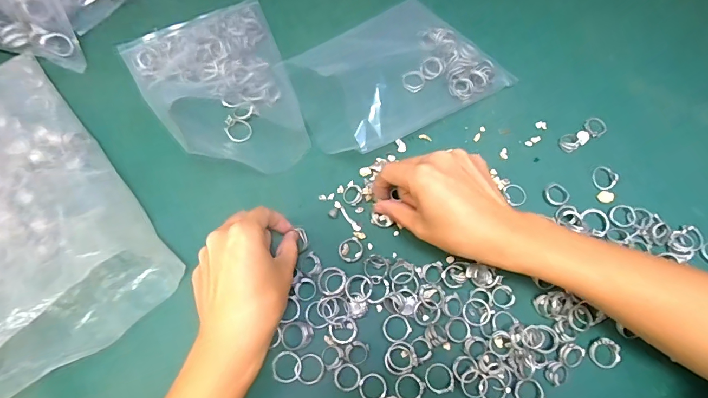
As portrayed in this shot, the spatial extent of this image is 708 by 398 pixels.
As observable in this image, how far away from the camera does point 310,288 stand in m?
0.33

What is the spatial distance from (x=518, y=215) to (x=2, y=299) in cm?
34.0

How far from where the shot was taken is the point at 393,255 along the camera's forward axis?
342 millimetres

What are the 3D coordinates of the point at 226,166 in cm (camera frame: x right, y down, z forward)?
(-11.7, -2.9, 37.6)

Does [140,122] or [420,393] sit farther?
[140,122]

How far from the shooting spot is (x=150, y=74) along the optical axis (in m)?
0.39

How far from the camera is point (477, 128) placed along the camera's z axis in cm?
39.2

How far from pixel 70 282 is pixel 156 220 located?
10.2 centimetres

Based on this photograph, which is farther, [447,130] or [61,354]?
[447,130]

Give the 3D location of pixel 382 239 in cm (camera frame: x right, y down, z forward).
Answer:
(2.5, 3.5, 34.9)

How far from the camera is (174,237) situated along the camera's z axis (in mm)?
346

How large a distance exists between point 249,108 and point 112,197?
5.67 inches

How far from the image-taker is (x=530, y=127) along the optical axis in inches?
15.48

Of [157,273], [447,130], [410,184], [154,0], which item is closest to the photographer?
[410,184]

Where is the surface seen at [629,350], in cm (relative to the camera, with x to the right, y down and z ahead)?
(21.7, 11.9, 30.5)

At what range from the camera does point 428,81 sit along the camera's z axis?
1.345 feet

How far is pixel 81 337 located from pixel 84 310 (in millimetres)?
21

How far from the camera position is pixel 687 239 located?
1.128 feet

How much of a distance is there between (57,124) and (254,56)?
186 mm

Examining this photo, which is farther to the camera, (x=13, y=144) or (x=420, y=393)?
(x=13, y=144)

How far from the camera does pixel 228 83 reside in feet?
1.30

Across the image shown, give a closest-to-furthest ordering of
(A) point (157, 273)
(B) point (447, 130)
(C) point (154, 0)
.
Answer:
(A) point (157, 273) < (B) point (447, 130) < (C) point (154, 0)

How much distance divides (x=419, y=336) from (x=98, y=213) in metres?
0.25
